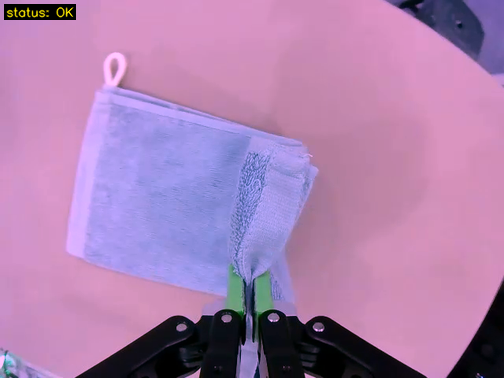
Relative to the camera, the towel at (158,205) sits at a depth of twenty-six centimetres.
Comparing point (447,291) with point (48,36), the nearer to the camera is point (48,36).
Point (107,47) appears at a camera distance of twenty-two centimetres.
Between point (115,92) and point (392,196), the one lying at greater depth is point (392,196).
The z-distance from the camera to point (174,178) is twenty-five centimetres.
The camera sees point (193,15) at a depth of twenty-two centimetres.
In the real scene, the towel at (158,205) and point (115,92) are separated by eleven centimetres, point to point.
